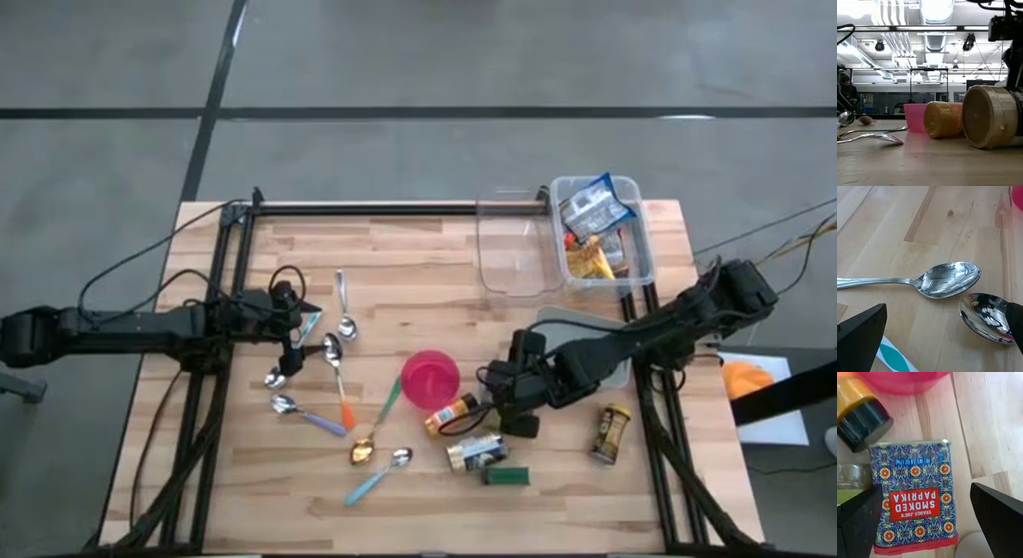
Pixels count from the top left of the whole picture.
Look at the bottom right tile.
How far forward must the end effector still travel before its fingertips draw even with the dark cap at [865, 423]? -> 1.1 in
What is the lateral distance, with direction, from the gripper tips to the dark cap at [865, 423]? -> 1.8 in left
